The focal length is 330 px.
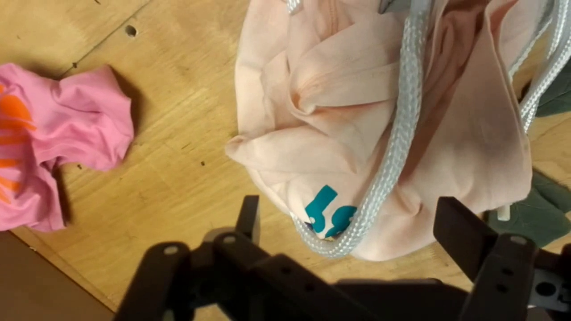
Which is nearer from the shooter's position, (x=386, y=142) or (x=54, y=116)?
(x=386, y=142)

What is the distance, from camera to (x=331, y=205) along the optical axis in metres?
0.242

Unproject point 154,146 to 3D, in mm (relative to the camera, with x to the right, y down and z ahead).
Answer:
(-134, -16, 330)

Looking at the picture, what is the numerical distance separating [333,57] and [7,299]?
461 mm

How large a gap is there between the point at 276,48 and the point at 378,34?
94mm

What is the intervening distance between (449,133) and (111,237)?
1.295 feet

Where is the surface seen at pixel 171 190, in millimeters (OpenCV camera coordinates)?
(-125, 30, 354)

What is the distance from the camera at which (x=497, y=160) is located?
167mm

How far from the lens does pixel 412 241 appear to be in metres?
0.219

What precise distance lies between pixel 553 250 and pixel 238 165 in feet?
1.018

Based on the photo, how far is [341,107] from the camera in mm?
195

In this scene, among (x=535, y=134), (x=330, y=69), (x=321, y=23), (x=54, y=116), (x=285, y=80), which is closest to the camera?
(x=330, y=69)

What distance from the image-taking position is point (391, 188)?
20.2cm

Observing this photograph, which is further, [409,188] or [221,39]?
[221,39]

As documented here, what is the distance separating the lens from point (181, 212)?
0.367 m

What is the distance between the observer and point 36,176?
1.148 ft

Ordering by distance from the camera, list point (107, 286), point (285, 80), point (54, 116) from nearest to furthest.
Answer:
point (285, 80), point (54, 116), point (107, 286)

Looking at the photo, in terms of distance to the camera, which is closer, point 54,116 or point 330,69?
point 330,69

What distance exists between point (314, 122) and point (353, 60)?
4.3cm

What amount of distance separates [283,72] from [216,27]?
0.076m

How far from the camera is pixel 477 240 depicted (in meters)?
0.126

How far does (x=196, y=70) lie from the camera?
28.5 cm

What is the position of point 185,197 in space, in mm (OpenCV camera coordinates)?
(-110, 38, 355)
